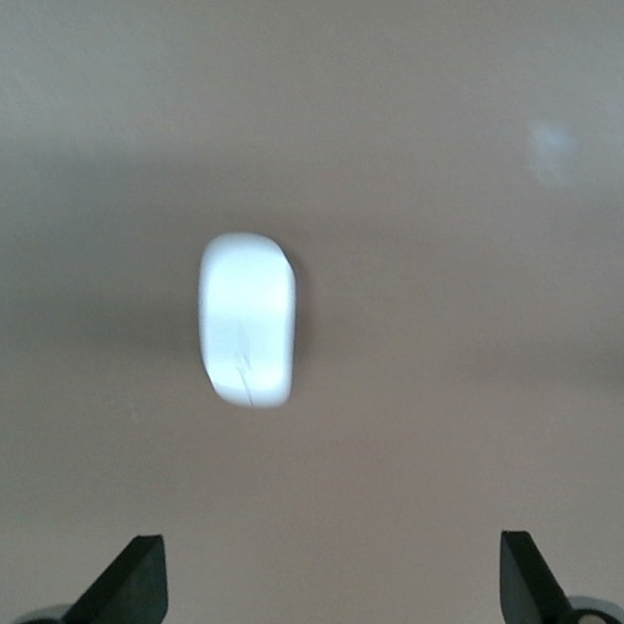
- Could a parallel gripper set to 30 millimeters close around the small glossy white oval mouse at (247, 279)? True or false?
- False
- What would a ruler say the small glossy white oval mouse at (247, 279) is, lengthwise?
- About 0.124 meters
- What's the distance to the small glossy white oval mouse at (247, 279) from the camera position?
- About 0.381 meters
